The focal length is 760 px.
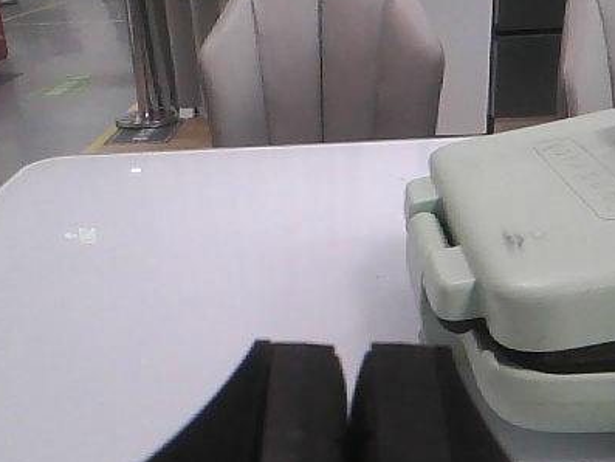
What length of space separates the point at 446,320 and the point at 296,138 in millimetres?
1306

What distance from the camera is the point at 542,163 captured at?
0.470 metres

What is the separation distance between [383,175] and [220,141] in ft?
2.664

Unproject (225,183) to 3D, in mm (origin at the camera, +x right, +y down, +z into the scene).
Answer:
(-87, -50, 816)

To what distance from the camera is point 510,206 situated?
0.420 m

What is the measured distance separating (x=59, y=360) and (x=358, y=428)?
445mm

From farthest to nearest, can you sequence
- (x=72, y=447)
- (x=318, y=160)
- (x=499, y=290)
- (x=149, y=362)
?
(x=318, y=160)
(x=149, y=362)
(x=72, y=447)
(x=499, y=290)

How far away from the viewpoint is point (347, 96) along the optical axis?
161.1 cm

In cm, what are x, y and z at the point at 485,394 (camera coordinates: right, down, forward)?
(8.7, 8.0, 37.0)

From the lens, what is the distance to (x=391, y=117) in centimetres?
156.9

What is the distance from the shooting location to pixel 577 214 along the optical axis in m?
0.392

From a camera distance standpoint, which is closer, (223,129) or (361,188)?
(361,188)

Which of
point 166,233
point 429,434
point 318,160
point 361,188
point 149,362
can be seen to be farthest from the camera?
point 318,160

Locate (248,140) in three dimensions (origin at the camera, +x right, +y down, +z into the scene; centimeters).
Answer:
(-12.3, -19.1, 160.6)

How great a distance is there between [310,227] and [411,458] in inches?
23.81

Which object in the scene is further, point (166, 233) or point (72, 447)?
point (166, 233)

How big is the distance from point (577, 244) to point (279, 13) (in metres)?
1.302

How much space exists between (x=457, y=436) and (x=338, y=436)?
0.047ft

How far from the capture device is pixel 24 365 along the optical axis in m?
0.504

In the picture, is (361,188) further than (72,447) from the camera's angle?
Yes

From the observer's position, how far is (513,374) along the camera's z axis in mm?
350

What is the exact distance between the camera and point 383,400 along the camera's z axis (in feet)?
0.322

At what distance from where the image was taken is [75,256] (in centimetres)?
65.9
